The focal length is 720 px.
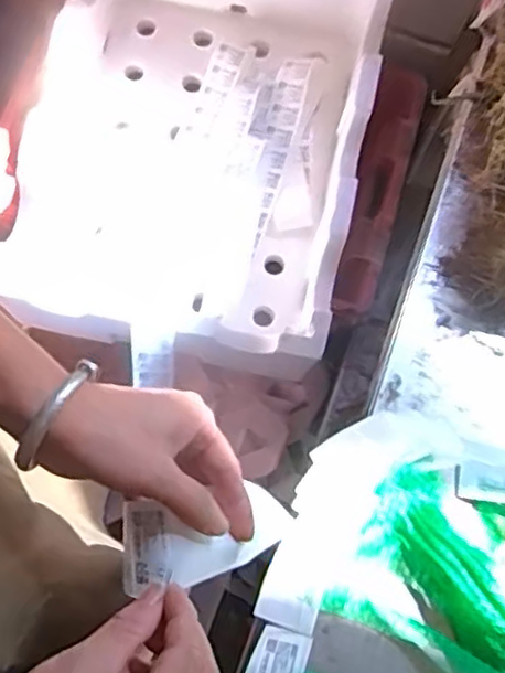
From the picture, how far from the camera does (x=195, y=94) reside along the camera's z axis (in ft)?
3.781

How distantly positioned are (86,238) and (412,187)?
0.488 meters

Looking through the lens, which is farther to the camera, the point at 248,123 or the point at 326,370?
the point at 326,370

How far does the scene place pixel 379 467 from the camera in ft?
1.569

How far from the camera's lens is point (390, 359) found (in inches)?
20.92

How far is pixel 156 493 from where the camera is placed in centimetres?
34.6

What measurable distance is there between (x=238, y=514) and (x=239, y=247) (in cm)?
74.0

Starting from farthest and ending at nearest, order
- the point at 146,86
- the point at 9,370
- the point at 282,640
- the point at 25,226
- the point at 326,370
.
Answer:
the point at 326,370, the point at 146,86, the point at 25,226, the point at 282,640, the point at 9,370

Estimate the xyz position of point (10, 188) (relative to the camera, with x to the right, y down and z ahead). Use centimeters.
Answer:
(-38.0, -23.2, 112.3)

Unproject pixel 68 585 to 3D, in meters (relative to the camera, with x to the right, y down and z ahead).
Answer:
(-0.124, 0.169, 0.472)

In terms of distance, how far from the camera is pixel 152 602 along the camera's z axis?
0.353 meters

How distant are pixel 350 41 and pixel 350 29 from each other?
17mm

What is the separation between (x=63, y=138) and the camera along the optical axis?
1125 mm

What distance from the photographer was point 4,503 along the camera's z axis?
16.68 inches

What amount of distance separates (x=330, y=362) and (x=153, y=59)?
605 mm

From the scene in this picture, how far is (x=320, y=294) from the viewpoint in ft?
3.059

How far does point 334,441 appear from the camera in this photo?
1.691ft

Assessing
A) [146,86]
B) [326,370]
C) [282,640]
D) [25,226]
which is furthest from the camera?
[326,370]

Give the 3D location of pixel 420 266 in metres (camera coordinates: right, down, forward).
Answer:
(0.126, -0.052, 0.558)

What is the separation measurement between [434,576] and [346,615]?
63 millimetres

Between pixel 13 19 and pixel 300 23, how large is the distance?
2.004 ft

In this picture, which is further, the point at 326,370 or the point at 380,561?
the point at 326,370

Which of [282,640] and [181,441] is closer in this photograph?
[181,441]
